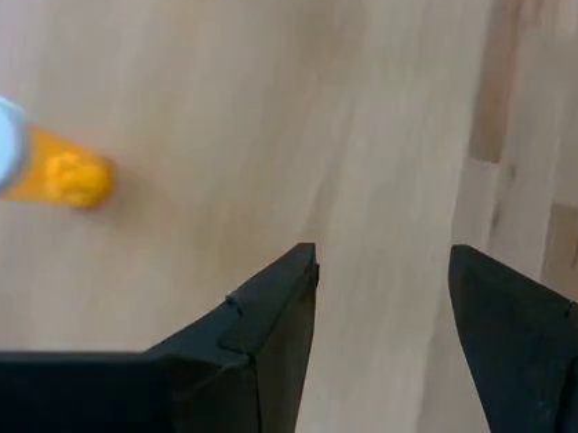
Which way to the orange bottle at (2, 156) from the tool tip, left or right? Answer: left
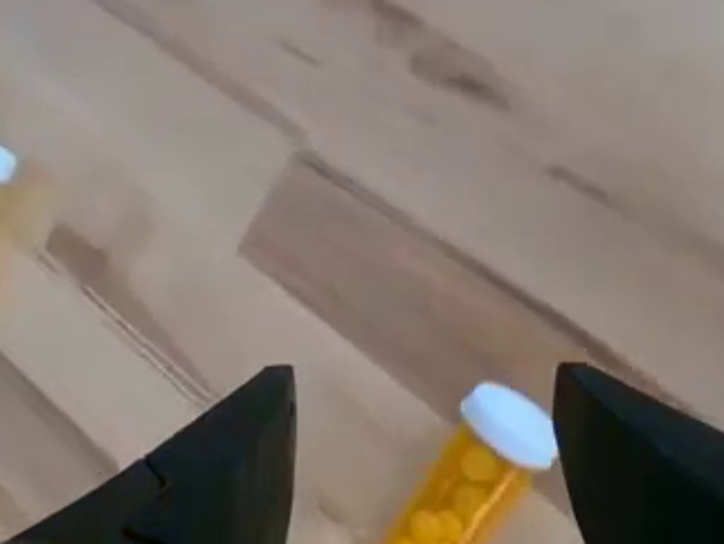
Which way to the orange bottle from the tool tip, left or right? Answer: right
